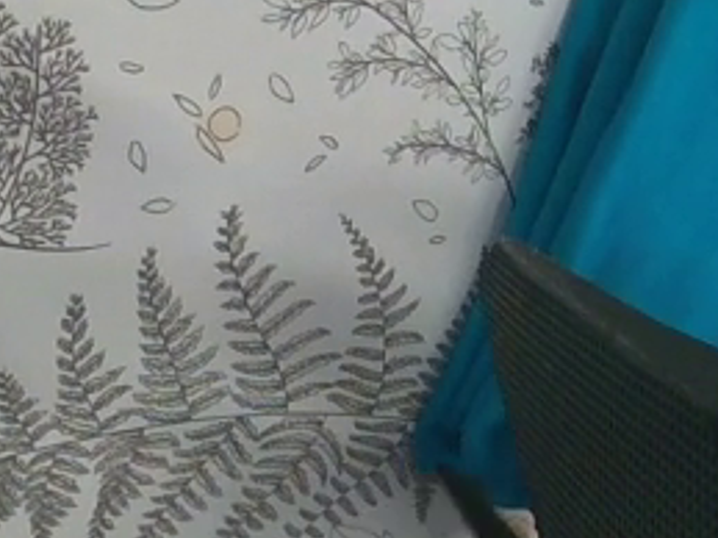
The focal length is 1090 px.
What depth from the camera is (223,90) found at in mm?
216

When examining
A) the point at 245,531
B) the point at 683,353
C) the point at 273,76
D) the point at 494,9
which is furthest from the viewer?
the point at 245,531

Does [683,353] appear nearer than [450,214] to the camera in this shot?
Yes

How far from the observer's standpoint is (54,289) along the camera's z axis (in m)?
0.21

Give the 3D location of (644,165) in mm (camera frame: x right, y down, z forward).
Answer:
(64, -24, 256)

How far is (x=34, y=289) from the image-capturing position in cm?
21.2

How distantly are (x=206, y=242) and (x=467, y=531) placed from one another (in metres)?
0.13

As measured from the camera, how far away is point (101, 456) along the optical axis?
23.7 cm

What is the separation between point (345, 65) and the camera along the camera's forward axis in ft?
0.75

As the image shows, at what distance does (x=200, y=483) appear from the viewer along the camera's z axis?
0.26 meters

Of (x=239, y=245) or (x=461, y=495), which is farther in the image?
(x=461, y=495)

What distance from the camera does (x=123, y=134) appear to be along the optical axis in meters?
0.21

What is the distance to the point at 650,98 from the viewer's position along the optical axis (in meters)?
0.24

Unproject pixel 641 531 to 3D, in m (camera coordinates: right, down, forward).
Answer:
(0.024, 0.023, 0.103)

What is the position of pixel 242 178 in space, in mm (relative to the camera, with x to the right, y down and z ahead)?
(-25, -19, 227)

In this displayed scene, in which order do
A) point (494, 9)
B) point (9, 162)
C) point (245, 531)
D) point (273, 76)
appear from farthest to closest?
point (245, 531) > point (494, 9) > point (273, 76) > point (9, 162)

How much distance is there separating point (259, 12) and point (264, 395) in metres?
0.09

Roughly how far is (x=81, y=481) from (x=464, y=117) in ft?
0.39

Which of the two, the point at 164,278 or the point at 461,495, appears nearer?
the point at 164,278

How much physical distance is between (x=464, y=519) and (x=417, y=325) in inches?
1.98

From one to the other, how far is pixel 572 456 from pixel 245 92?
12.1 centimetres

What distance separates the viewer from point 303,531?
0.28 metres
